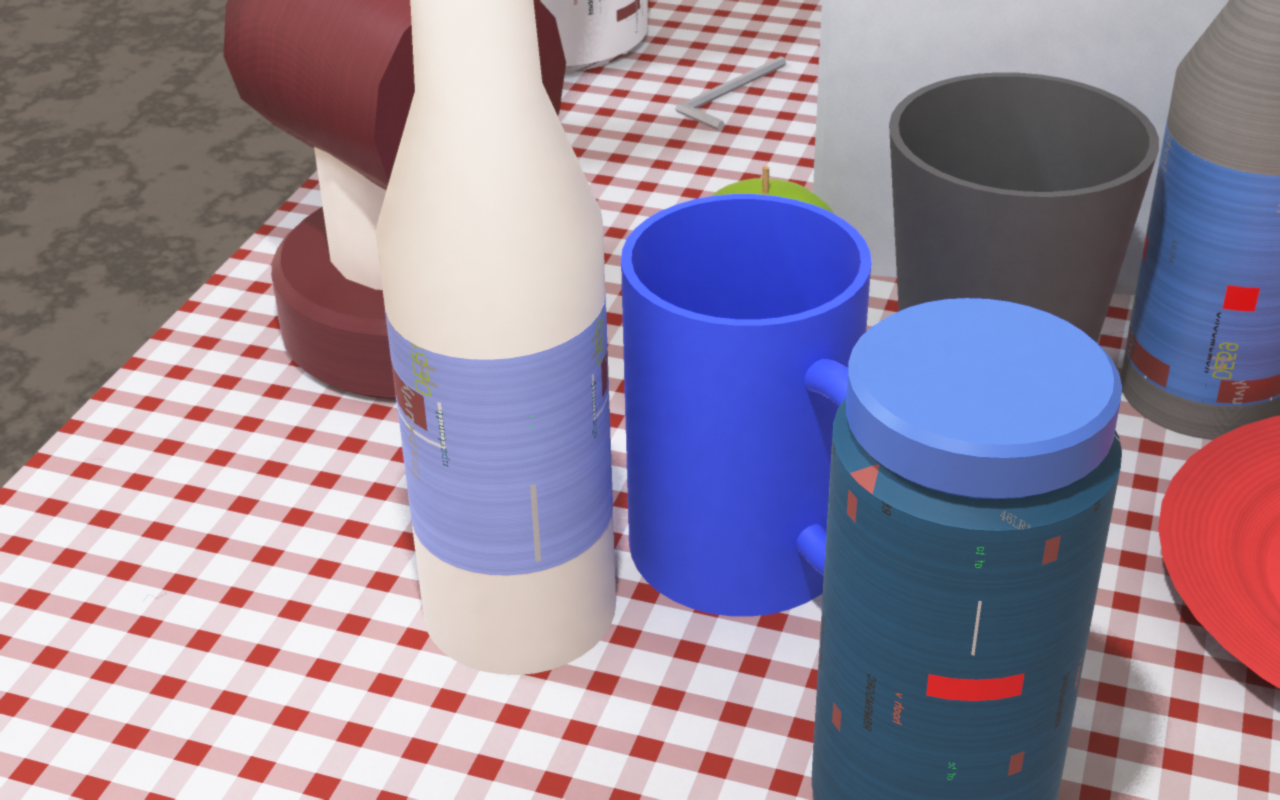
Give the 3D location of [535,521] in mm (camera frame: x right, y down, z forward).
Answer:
(-29, 34, 481)

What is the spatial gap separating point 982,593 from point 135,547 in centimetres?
30.1

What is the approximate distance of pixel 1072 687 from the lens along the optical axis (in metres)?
0.421

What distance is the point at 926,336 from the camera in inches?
15.65

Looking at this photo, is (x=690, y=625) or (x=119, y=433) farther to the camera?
(x=119, y=433)

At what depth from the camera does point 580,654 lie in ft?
1.705

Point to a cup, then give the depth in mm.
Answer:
(1012, 228), 525 mm

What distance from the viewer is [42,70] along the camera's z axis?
2.964 m

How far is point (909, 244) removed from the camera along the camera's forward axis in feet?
1.828

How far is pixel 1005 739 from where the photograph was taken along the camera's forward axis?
413mm

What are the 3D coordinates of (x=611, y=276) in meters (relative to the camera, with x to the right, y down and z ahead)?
(-0.011, -0.050, 0.692)

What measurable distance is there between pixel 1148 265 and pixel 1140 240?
0.076m

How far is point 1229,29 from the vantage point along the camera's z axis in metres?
0.535

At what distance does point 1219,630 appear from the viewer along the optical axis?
504 mm

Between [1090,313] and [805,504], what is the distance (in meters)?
0.122

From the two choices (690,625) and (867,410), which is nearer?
(867,410)

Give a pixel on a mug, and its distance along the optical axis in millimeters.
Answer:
[736, 395], 483 millimeters

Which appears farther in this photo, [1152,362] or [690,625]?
[1152,362]

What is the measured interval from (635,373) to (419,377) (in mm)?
73
